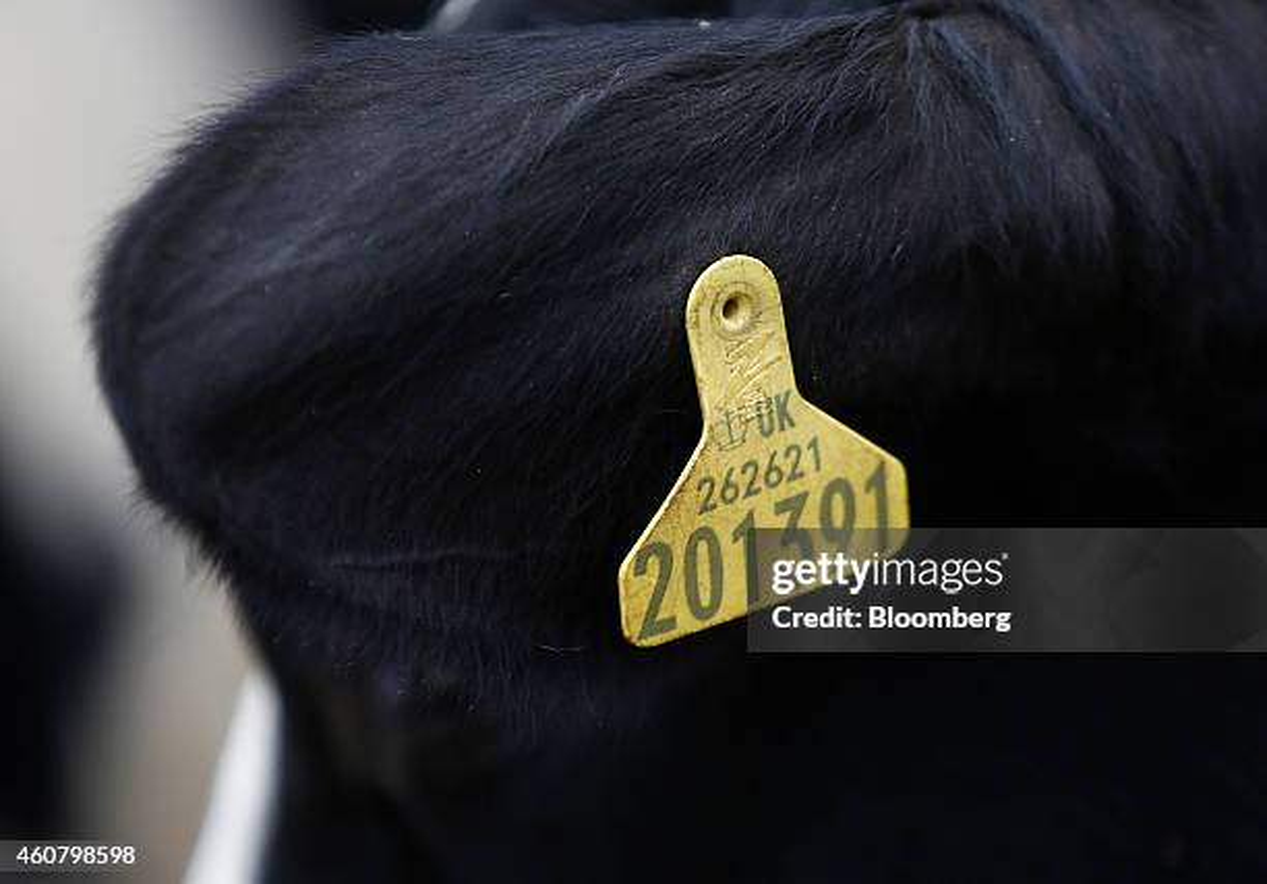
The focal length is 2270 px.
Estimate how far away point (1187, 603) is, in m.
0.507
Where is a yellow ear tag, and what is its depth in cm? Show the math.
Position in the image: (752, 470)
Edge pixels: (715, 624), (773, 276)
Apparent size = sqrt((773 - 715)^2 + (624 - 276)^2) = 353 px
Physical size ≈ 6.7 cm
Depth = focal length * physical size / apparent size = 2270 * 6.7 / 353 = 43.1 cm
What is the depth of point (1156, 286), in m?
0.453
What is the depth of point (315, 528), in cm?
41.9
